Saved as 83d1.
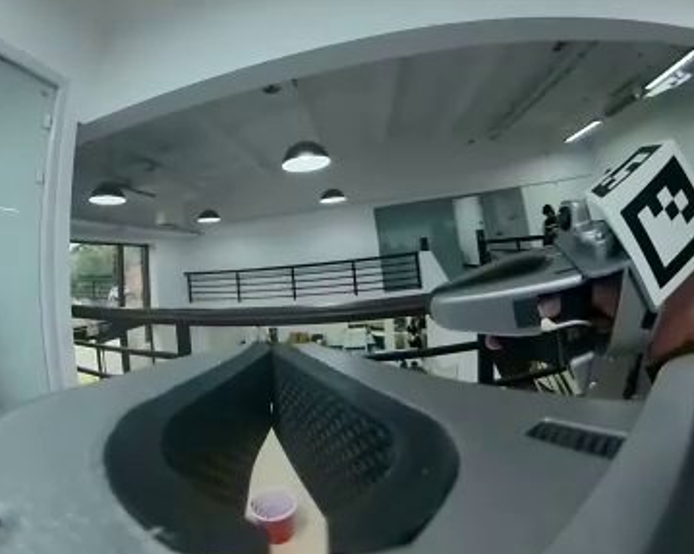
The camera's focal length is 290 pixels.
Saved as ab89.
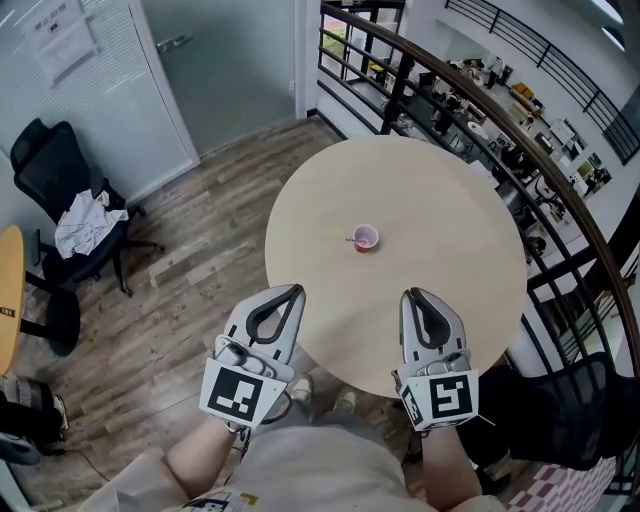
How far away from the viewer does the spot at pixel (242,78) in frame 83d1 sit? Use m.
1.155m
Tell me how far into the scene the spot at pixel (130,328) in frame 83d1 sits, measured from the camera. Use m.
5.253m
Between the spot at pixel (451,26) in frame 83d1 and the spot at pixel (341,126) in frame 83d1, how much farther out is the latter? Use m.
3.862m
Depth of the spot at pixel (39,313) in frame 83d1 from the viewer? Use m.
1.009m
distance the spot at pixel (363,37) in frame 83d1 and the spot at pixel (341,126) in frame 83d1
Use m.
4.206m
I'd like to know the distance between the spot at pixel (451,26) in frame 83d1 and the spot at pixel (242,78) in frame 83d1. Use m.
1.054m
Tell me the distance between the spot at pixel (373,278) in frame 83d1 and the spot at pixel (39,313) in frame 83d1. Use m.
6.527m
